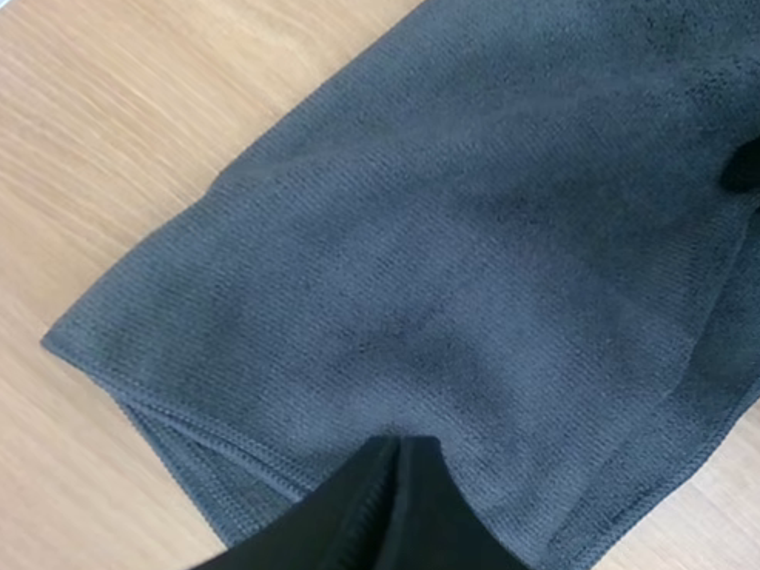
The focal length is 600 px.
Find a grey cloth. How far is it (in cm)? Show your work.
Position in the image: (481, 250)
Endpoints: (374, 47), (726, 430)
Span in pixels = √((726 - 374)² + (430 - 47)²) = 520 px
Actual span ≈ 19.6 cm
Distance from the camera = focal length × actual span / span in pixels = 600 × 19.6 / 520 = 22.6 cm
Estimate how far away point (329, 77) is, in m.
0.222
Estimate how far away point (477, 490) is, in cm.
21.1
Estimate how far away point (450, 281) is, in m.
0.218
